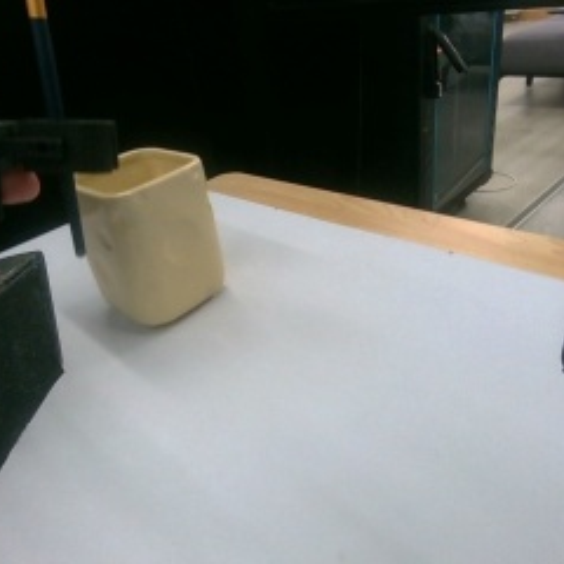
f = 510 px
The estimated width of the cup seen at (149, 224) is 4 inches.
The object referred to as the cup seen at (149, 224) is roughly 5 inches long.
